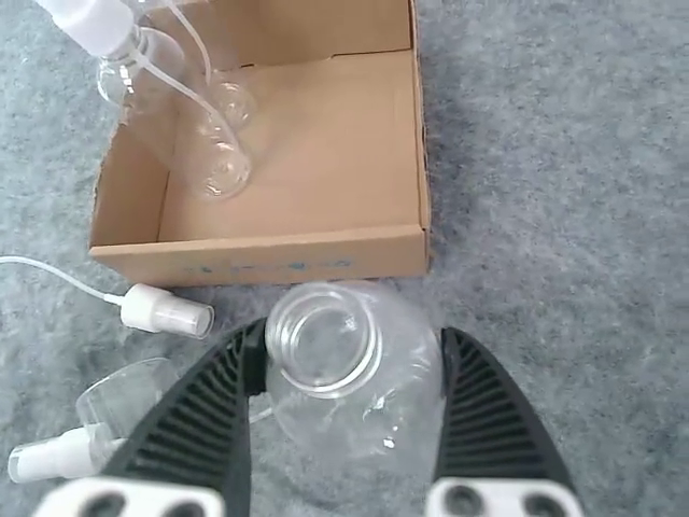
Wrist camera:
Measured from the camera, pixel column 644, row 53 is 364 millimeters away.
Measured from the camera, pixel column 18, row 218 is 406 millimeters away.
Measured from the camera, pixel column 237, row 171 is 358 millimeters away.
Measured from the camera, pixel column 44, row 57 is 470 millimeters away.
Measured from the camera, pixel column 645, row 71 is 357 millimeters away.
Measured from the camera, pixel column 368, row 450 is 124 millimeters away.
